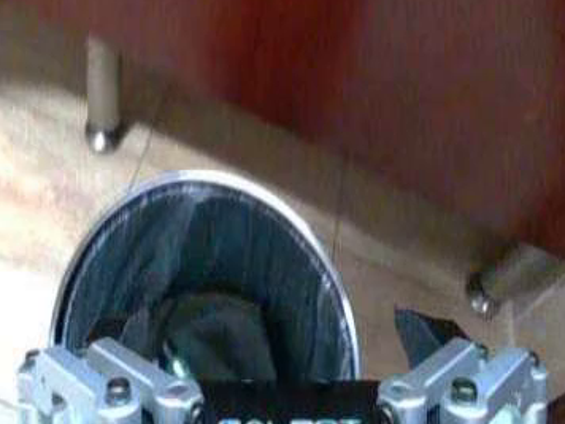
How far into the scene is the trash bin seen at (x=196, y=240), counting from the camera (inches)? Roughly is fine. 19 in.
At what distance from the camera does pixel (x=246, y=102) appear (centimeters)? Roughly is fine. 56 cm.
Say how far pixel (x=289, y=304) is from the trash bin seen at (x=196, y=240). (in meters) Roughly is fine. 0.10 m.
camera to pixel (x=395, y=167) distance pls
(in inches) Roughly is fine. 23 in.
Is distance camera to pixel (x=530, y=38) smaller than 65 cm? Yes.
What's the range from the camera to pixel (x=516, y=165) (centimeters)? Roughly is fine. 53 cm.
